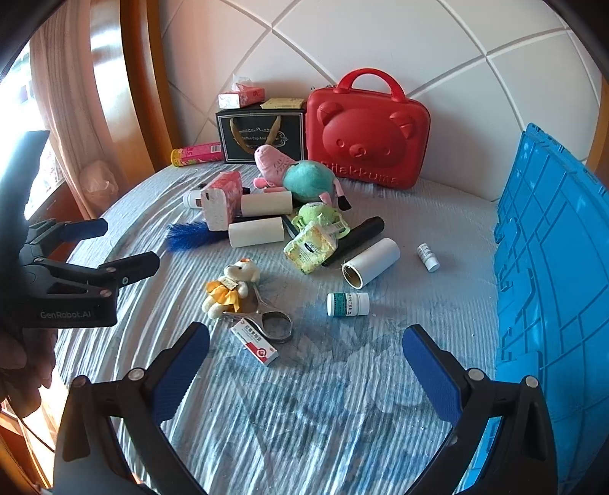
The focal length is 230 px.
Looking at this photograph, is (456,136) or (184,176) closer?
(456,136)

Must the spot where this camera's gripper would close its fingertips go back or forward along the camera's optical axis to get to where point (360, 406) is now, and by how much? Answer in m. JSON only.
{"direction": "forward", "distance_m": 0.125}

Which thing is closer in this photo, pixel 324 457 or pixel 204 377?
pixel 324 457

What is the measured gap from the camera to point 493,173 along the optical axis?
507mm

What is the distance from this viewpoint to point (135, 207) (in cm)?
57.4

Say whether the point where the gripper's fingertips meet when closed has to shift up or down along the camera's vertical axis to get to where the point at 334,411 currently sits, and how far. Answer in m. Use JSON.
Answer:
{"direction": "down", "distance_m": 0.159}

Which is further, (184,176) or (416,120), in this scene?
(184,176)

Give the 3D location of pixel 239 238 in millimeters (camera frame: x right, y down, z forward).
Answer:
(-118, -36, 419)

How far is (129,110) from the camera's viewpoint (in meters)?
0.599

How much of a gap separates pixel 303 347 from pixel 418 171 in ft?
1.555

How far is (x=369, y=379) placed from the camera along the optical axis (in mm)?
278

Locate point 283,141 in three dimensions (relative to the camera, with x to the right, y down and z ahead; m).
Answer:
(-0.056, -0.326, 0.595)

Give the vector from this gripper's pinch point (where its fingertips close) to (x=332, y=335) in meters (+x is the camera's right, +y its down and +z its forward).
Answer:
(0.040, 0.074, 0.195)

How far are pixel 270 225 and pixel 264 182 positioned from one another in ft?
0.489

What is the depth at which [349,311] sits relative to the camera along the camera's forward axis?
32.4 centimetres

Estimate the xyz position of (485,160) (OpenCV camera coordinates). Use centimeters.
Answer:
(54.1, -29.1, 49.8)

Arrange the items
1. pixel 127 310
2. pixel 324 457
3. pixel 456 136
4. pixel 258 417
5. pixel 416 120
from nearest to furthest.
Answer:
pixel 324 457
pixel 258 417
pixel 127 310
pixel 416 120
pixel 456 136

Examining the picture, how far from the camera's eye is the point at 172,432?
218mm

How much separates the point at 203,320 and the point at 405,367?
31.5cm

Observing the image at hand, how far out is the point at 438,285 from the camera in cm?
37.1

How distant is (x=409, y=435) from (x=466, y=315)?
0.226 meters

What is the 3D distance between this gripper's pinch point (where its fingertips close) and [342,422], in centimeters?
20.9

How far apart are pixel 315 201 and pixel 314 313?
22.1cm

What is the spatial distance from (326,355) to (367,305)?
0.092 meters

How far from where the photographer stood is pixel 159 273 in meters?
0.403

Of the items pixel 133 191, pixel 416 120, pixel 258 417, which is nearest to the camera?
pixel 258 417

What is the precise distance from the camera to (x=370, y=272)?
0.356m
